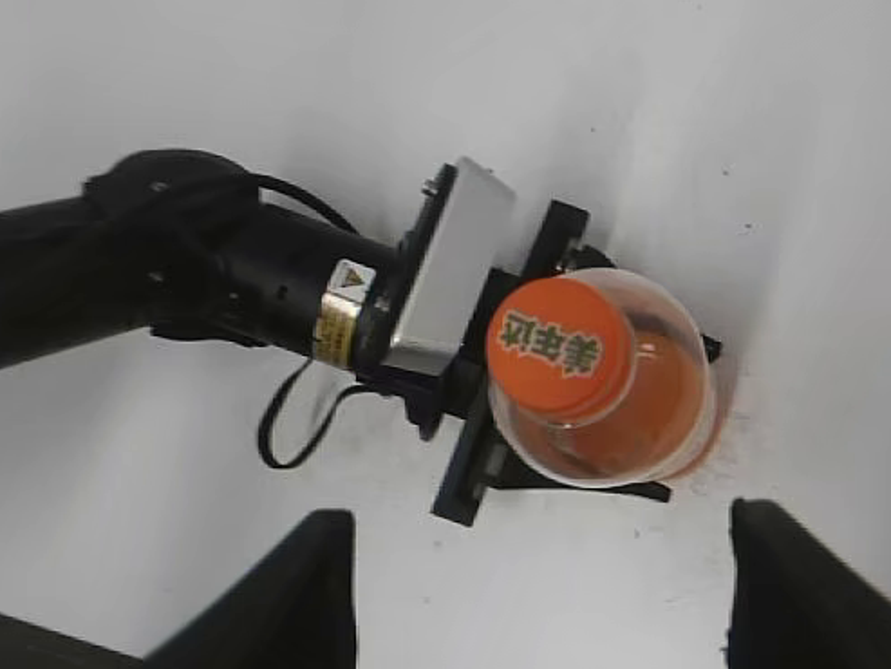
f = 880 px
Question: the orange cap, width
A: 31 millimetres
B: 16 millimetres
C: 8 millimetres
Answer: A

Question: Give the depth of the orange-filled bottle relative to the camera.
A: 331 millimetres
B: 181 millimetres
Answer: B

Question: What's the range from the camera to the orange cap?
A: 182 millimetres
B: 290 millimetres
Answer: A

